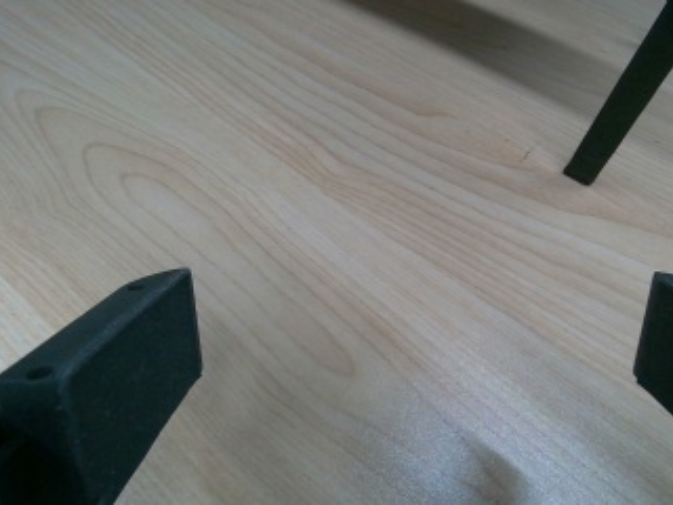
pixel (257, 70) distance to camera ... 25.4 cm
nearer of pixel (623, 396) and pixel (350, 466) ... pixel (350, 466)
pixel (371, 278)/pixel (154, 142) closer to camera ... pixel (371, 278)
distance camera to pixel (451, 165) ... 22.3 cm
